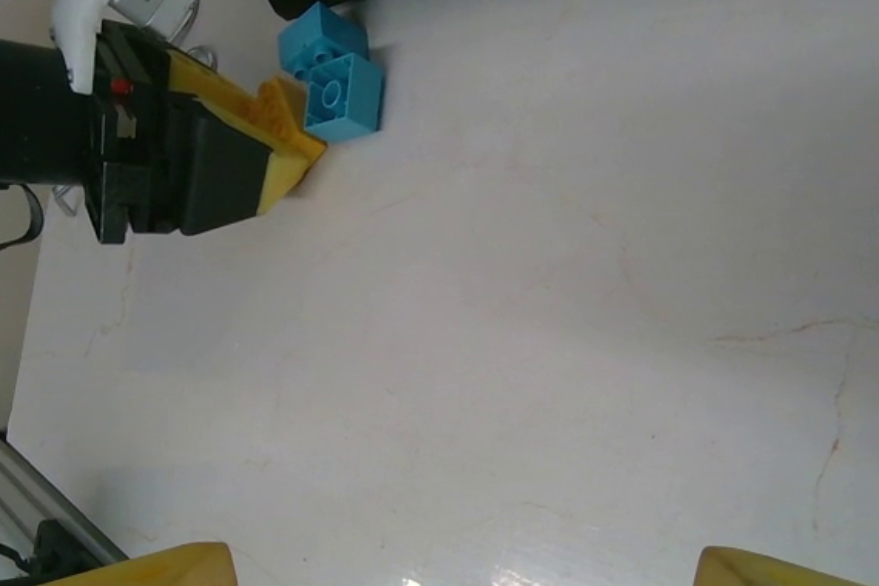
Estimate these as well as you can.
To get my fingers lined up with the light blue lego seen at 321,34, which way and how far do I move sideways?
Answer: left 2.6in
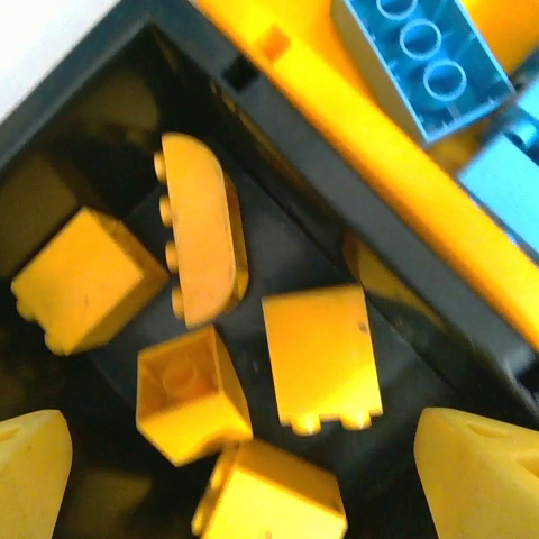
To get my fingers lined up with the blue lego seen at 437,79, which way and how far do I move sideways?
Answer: right 2.7in
